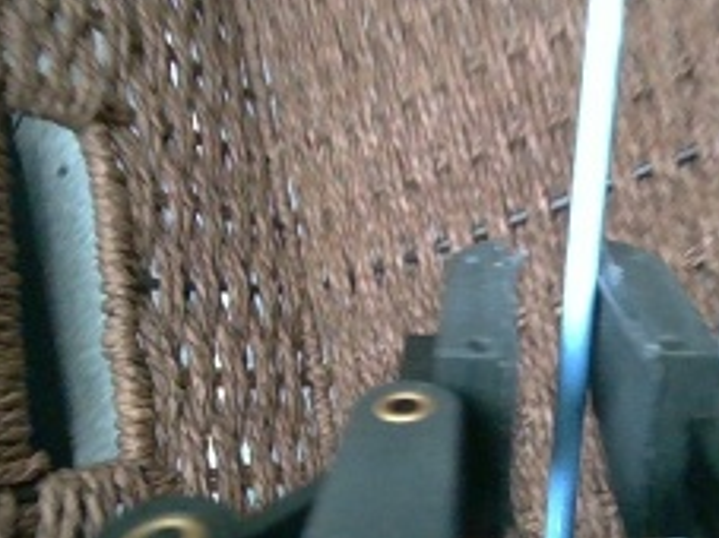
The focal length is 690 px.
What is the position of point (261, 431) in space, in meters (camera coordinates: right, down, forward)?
(-0.027, 0.047, 0.205)

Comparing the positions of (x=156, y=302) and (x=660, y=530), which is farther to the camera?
(x=156, y=302)

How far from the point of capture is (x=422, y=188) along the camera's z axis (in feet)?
0.689

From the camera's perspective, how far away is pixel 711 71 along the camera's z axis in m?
0.167

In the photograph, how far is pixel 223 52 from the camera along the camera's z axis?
0.778ft

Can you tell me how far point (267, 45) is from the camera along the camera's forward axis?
0.245 meters

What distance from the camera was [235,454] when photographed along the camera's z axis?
0.196 m

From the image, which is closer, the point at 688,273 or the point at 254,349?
the point at 688,273

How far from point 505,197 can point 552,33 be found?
50mm

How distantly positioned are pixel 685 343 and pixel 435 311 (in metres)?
0.132

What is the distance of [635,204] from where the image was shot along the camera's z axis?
0.174m

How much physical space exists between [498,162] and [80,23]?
0.116 meters

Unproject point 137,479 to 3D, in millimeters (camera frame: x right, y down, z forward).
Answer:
(-50, 49, 170)

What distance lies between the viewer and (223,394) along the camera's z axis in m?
0.198

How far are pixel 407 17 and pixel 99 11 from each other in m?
0.087

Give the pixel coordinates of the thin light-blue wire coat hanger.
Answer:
[593, 118]

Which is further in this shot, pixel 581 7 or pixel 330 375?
pixel 330 375

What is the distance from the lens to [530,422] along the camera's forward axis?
0.186m
